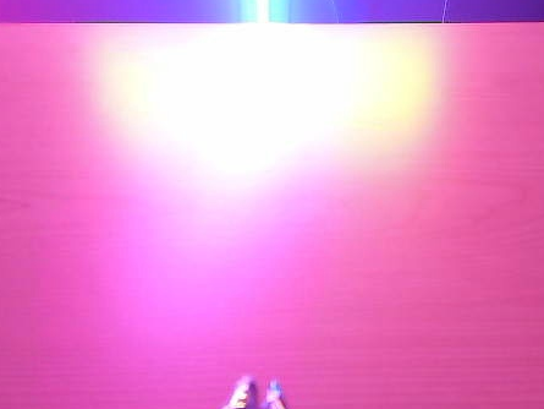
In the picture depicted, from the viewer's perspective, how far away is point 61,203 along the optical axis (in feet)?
1.26

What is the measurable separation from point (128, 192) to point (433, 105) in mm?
275

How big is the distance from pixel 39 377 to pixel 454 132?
0.34m

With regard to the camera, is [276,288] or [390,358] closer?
[390,358]

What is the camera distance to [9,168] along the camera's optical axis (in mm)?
423

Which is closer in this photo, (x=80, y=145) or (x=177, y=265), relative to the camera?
(x=177, y=265)

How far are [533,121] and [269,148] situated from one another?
0.23m

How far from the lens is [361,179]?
15.67 inches

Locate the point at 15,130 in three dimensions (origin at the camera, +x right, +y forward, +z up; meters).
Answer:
(-0.209, 0.471, 0.061)

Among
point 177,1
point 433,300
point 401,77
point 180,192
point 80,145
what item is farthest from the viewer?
point 177,1

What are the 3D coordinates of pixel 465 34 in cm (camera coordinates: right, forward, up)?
(23.1, 64.4, 20.3)

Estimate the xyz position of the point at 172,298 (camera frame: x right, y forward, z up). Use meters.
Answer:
(-0.053, 0.308, -0.050)

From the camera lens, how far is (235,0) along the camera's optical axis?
179.3cm

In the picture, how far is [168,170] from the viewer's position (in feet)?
1.36

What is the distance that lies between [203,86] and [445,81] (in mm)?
238

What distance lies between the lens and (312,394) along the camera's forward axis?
0.26 metres

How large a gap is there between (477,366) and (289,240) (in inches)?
5.18

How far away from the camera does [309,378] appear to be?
0.861 feet

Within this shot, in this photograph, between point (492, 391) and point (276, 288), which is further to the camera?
point (276, 288)

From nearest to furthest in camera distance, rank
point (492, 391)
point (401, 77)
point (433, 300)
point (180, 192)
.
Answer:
point (492, 391) → point (433, 300) → point (180, 192) → point (401, 77)

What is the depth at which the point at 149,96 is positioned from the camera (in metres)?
0.52

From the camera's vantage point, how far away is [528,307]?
29.1cm

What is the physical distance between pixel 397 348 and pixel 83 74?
1.421 ft
